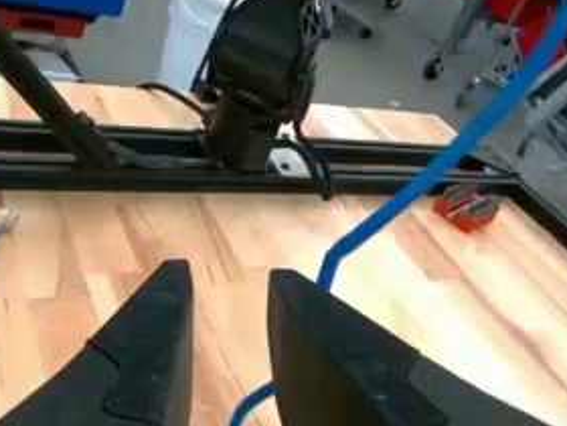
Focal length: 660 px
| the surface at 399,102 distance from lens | 3.106 m |
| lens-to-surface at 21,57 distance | 0.425 m |
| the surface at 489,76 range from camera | 3.405 m |
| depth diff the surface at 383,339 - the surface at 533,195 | -0.711 m |
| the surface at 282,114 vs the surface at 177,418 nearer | the surface at 177,418 |
